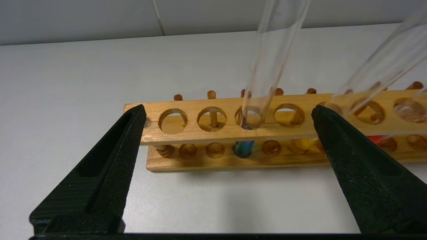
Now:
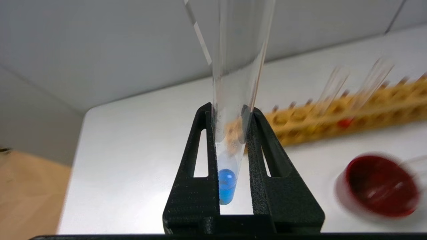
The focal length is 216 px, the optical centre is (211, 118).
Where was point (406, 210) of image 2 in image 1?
out of view
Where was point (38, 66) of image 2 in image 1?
out of view
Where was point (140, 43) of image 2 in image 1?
out of view
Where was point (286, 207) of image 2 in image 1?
on the gripper
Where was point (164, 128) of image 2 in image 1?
[53, 103]
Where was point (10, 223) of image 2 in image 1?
out of view
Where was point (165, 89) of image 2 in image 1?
[76, 44]
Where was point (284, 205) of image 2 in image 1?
on the gripper
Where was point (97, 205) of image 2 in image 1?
out of view
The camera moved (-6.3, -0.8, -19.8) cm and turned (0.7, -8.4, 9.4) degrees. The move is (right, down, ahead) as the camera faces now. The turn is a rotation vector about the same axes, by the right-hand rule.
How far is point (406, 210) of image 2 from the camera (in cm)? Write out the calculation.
In image 1: out of view, so can't triangulate
Estimated depth ≈ 26.2 cm
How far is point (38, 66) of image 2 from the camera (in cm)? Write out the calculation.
In image 1: out of view, so can't triangulate
Estimated depth ≈ 48.2 cm
